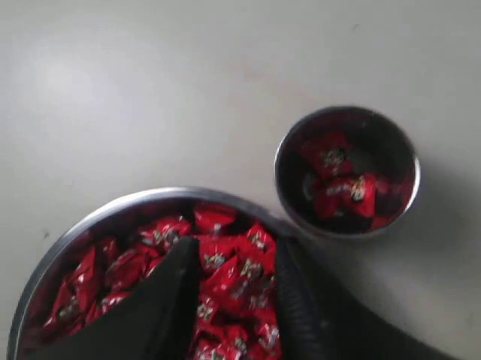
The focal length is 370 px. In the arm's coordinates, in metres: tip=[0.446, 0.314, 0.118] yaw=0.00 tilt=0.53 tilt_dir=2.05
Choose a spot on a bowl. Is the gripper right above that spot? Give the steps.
Bowl: pixel (378, 151)
Where the gripper would land: (286, 232)
Offset right in the image ≈ 0.055 m
Offset up in the image ≈ 0.049 m
Image right, in the arm's axes = (cos(yaw), sin(yaw)) = (cos(0.00), sin(0.00)) = (1.000, 0.000)
Image up, in the arm's axes = (-sin(yaw), cos(yaw)) = (0.000, 1.000)
Move = offset right × image right + offset up × image up = 0.055 × (1.000, 0.000) + 0.049 × (0.000, 1.000) = (0.055, 0.049) m
Target = tip + move = (0.446, 0.314) + (0.055, 0.049) = (0.501, 0.363) m
Length of the move = √(0.055² + 0.049²) = 0.074 m
Lined up (within 0.02 m)? 0.074 ≥ 0.02, so no
